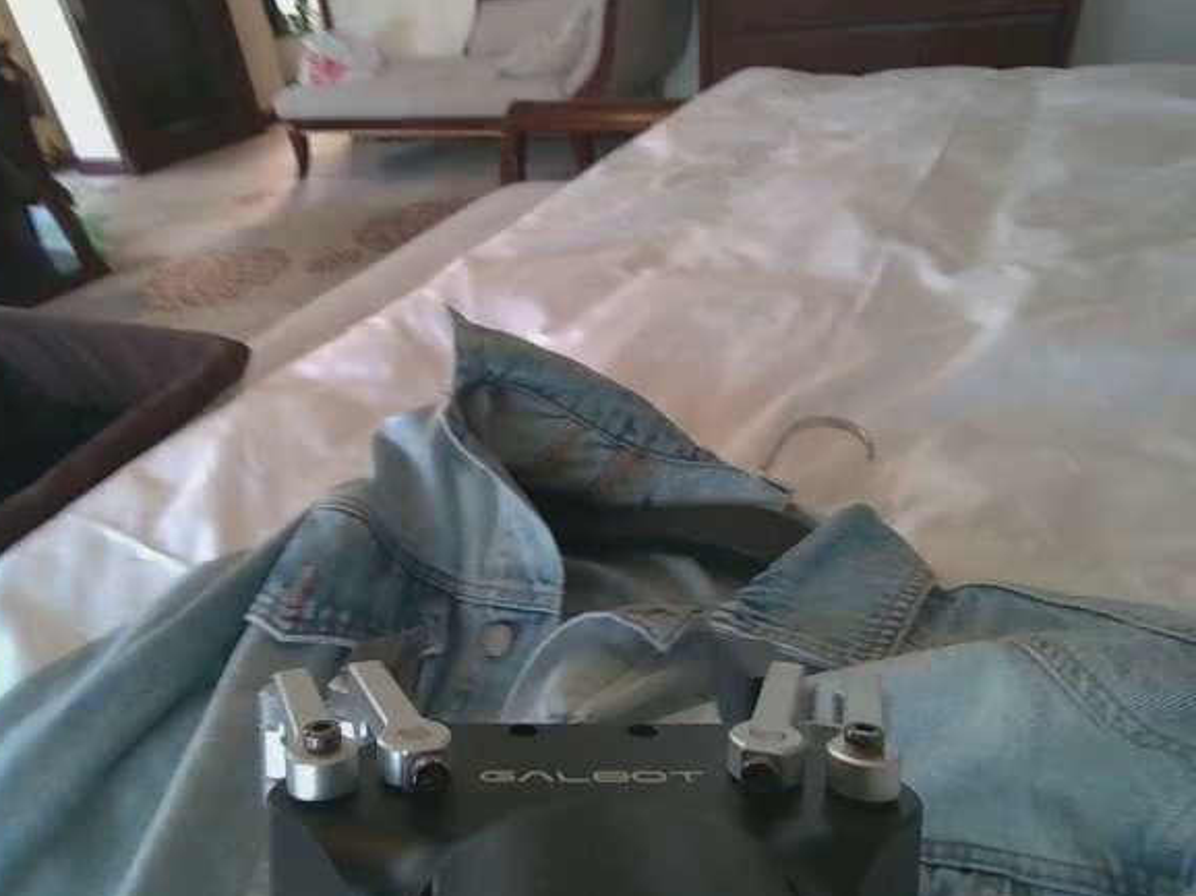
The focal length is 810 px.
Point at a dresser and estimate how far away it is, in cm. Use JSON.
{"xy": [812, 17], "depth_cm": 263.6}
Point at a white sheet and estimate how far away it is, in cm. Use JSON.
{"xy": [944, 259], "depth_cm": 72.8}
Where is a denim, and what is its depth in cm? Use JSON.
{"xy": [90, 822], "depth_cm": 33.9}
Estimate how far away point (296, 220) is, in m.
3.27
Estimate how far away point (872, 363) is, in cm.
60.7
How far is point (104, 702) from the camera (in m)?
0.36
